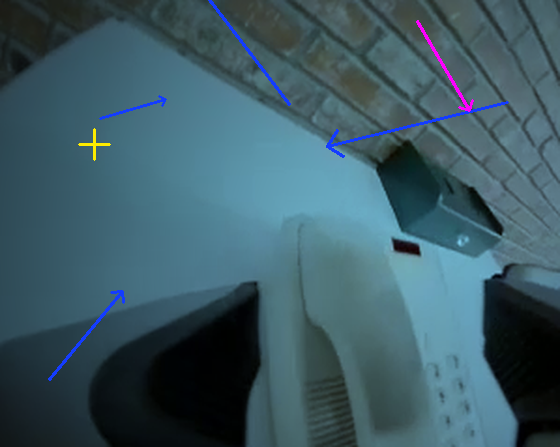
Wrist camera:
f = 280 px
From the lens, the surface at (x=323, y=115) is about 39.4 centimetres away.
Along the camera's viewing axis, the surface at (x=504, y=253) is 84.2 centimetres out.
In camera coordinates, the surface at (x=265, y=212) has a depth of 29.4 centimetres.
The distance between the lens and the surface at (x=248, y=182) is 30.0 centimetres.
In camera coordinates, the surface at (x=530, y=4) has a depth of 22.2 centimetres.
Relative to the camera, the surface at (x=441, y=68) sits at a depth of 32.5 centimetres.
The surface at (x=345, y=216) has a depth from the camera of 36.2 centimetres.
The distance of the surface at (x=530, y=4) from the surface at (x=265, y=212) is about 48.7 centimetres.
